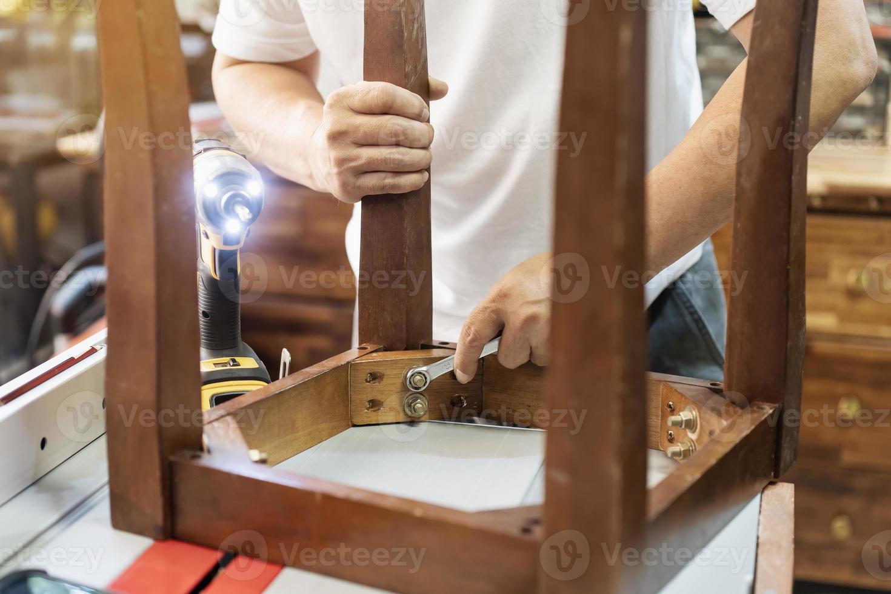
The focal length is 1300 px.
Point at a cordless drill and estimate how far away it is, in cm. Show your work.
Location: (222, 267)
Endpoints: (219, 142), (225, 400)
Span in pixels = sqrt((225 - 219)**2 + (400 - 142)**2) = 258 px
Actual span ~ 19.7 cm
Distance from the camera = focal length * actual span / span in pixels = 1300 * 19.7 / 258 = 99.3 cm
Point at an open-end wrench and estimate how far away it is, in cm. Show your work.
Location: (440, 368)
Endpoints: (405, 383), (500, 342)
Span in pixels = sqrt((500 - 405)**2 + (383 - 342)**2) = 103 px
Actual span ~ 7.7 cm
Distance from the camera = focal length * actual span / span in pixels = 1300 * 7.7 / 103 = 97.2 cm
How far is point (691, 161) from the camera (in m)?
1.01
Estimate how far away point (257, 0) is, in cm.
129.7
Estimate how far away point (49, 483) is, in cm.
91.7
